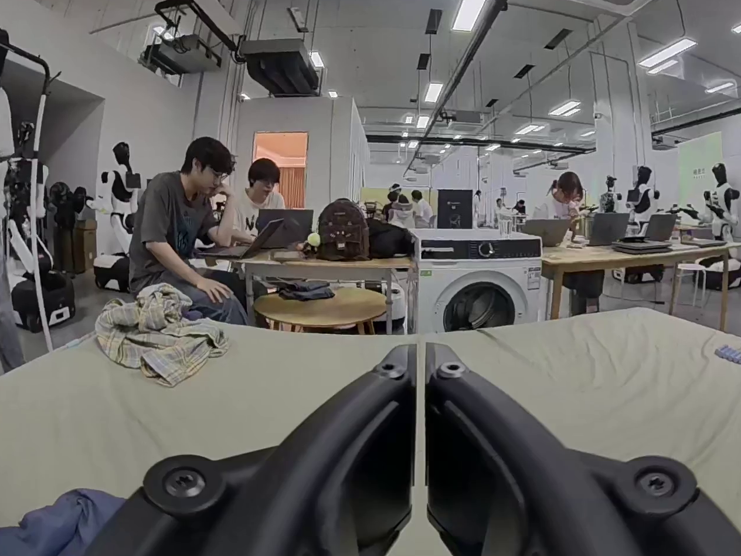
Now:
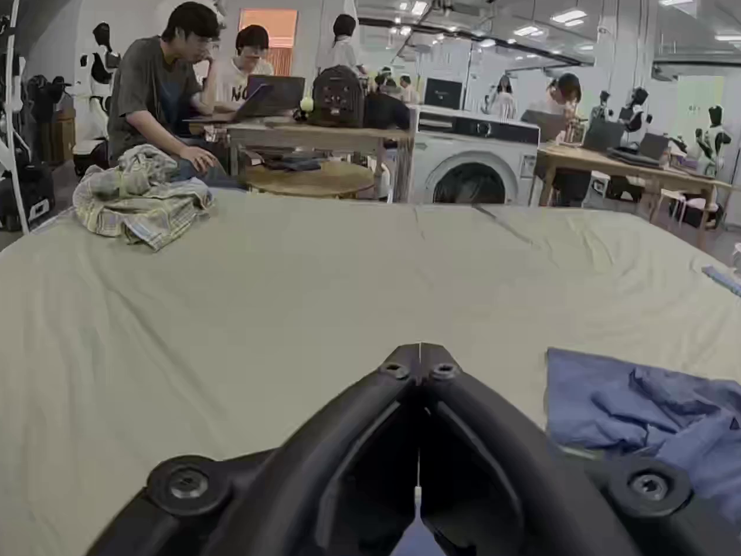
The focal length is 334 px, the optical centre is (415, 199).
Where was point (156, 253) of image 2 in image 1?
[173, 388]
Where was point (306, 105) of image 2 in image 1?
[314, 241]
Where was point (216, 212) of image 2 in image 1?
[229, 349]
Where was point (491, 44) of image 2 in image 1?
[496, 146]
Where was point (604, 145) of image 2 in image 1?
[611, 239]
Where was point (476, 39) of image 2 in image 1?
[482, 144]
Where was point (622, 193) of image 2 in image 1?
[642, 275]
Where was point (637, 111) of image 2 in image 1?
[643, 190]
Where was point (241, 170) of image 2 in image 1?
[257, 300]
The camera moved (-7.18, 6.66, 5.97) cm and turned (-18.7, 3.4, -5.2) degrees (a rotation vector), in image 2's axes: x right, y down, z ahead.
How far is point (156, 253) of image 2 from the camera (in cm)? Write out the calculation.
Match in image 1: (173, 388)
Lens distortion: too large to triangulate
Estimated depth ≈ 50.9 cm
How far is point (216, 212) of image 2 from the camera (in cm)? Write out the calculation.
Match in image 1: (229, 349)
Lens distortion: too large to triangulate
Estimated depth ≈ 74.9 cm
